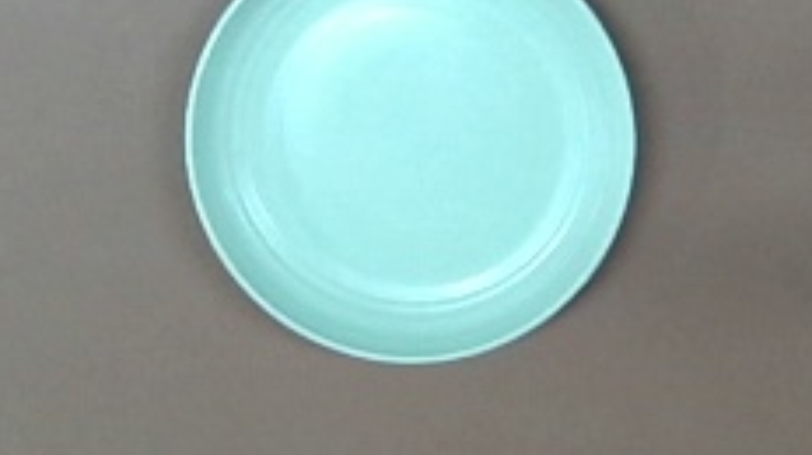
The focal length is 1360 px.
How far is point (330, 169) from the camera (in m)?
0.623
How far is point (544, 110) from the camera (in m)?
0.615
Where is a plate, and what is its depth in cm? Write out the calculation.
Pixel: (411, 103)
Edges: (187, 141), (635, 141)
Size in the image = 635 - 187 = 448 px
Actual size ≈ 19.9 cm
Distance from the camera = focal length × actual size / size in the image = 1360 × 19.9 / 448 = 60.4 cm
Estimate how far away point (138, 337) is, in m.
0.641
